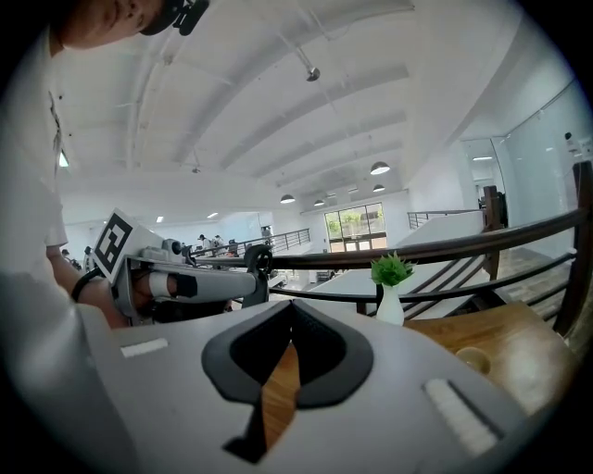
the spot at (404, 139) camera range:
338.1 centimetres
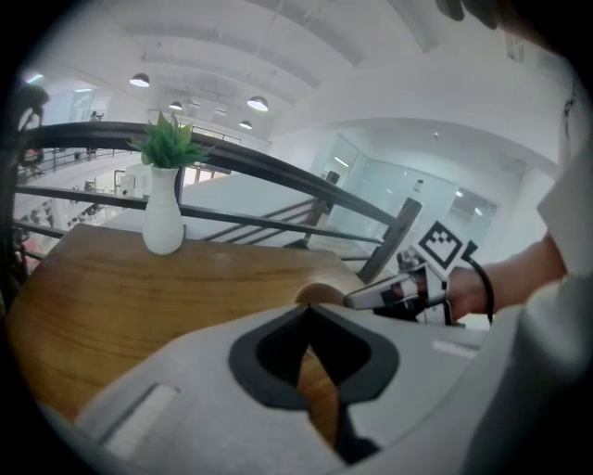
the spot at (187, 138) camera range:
20.5 centimetres
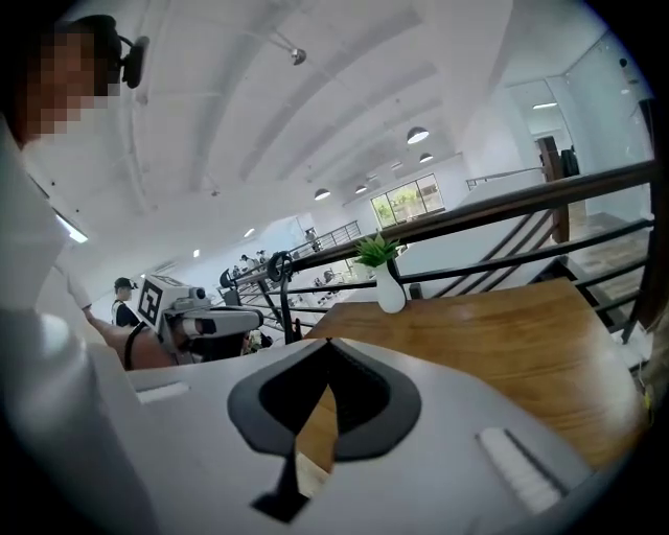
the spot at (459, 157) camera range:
439.0 centimetres
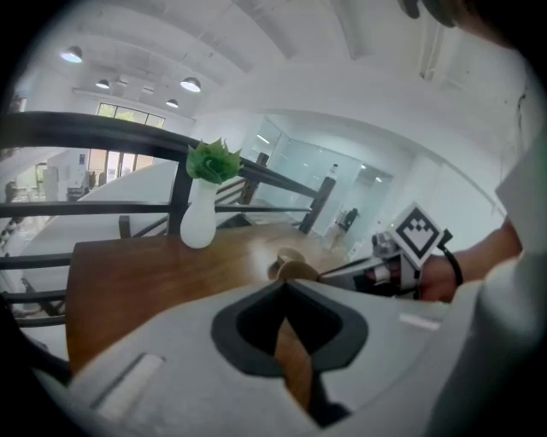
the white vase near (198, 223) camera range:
32.2 centimetres
